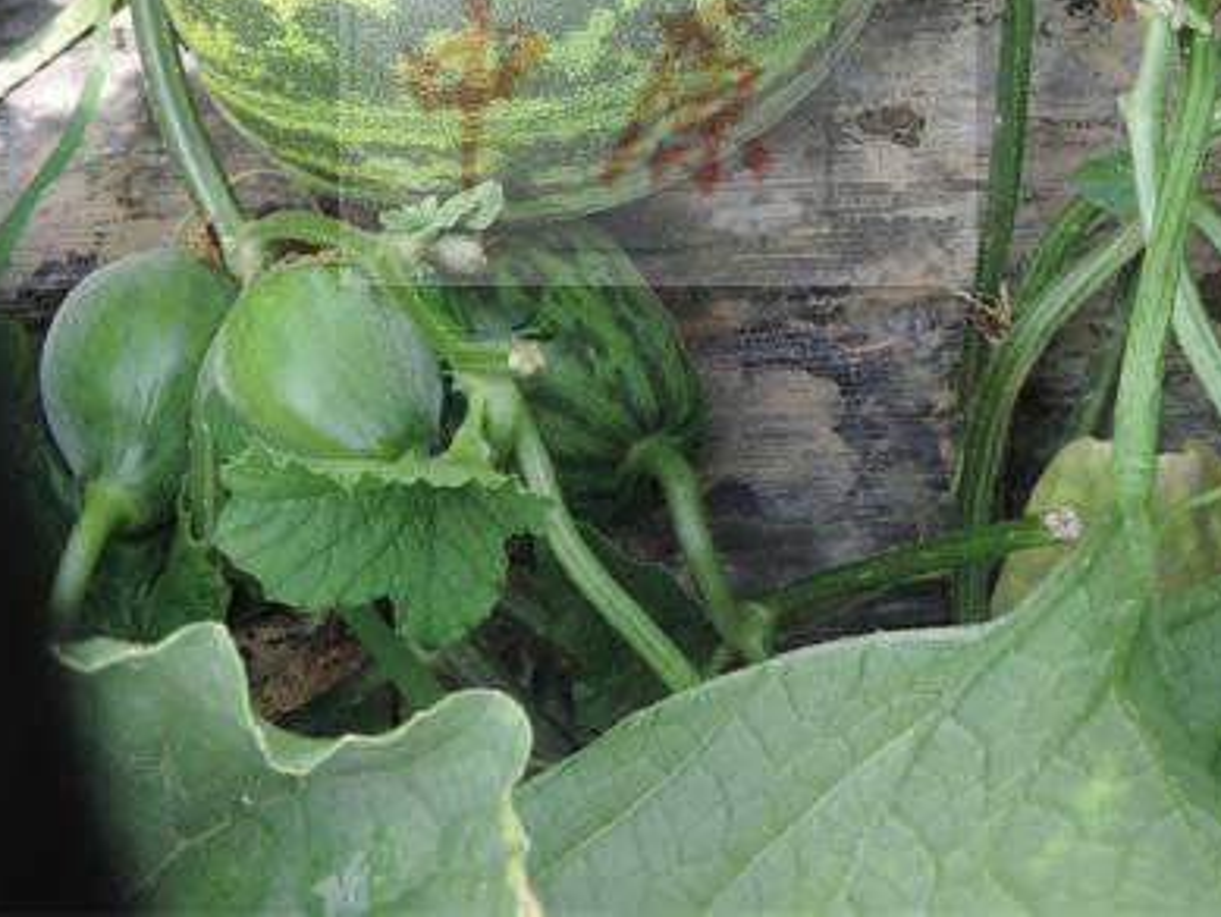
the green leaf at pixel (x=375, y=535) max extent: 5.8cm
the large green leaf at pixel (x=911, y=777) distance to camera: 62.7cm
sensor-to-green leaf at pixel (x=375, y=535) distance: 63.9cm
